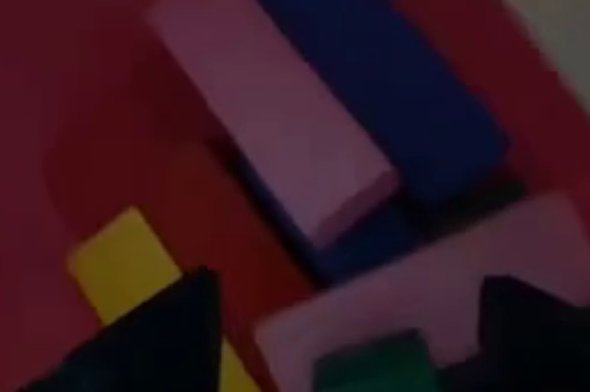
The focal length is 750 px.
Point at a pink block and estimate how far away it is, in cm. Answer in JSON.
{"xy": [432, 307], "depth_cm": 15.9}
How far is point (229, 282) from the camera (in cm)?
18.3
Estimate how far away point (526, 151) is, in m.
0.164
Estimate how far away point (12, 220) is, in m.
0.191
